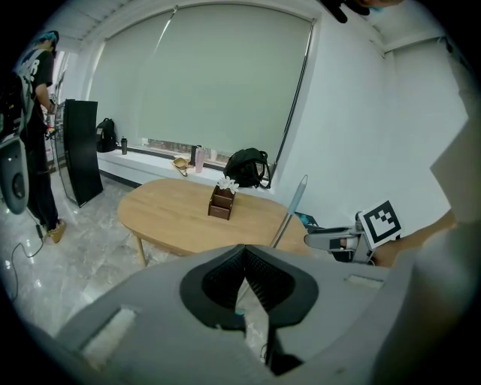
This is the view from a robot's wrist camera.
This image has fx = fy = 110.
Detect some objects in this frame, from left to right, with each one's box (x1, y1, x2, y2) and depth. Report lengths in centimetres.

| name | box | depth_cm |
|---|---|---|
| pink bottle | [195, 147, 205, 173] | 99.6 |
| brown wooden organizer box | [208, 186, 235, 220] | 53.0 |
| white flower | [216, 176, 239, 194] | 55.0 |
| black backpack | [224, 148, 271, 189] | 93.0 |

